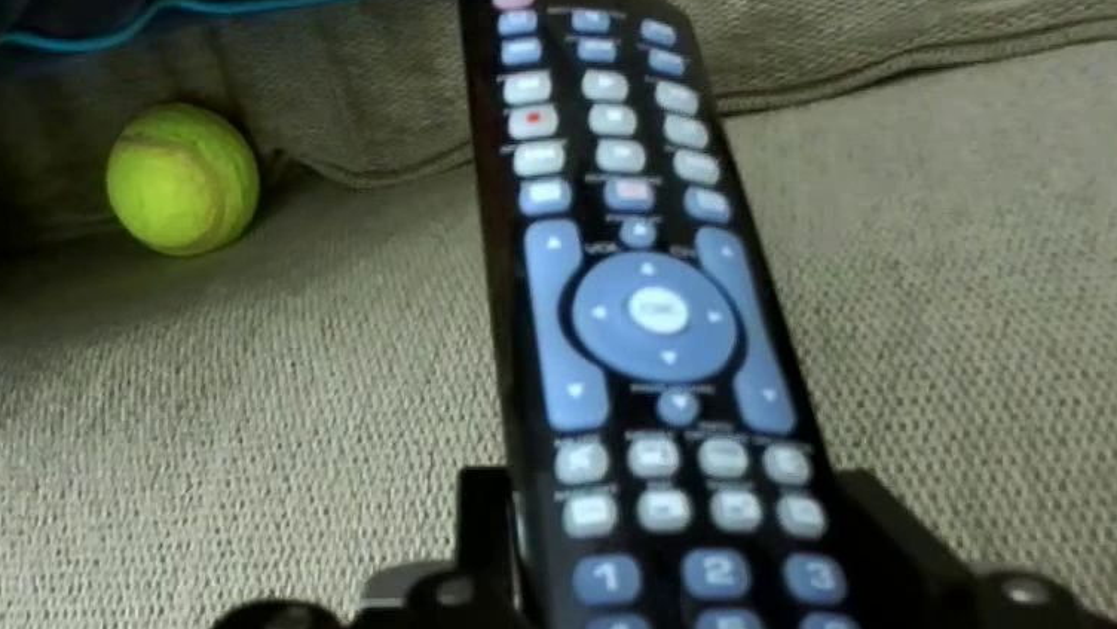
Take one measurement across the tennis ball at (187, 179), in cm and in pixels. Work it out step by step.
Actual size ≈ 6.4 cm
Edges: (104, 179), (259, 179)
Apparent size = 259 - 104 = 155 px
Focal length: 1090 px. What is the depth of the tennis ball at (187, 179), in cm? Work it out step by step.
Distance from the camera = focal length × actual size / apparent size = 1090 × 6.4 / 155 = 45.0 cm
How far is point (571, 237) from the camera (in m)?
0.182
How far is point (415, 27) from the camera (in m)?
0.440
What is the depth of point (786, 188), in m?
0.333
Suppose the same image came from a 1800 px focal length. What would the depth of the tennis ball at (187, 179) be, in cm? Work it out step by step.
Distance from the camera = focal length × actual size / apparent size = 1800 × 6.4 / 155 = 74.3 cm
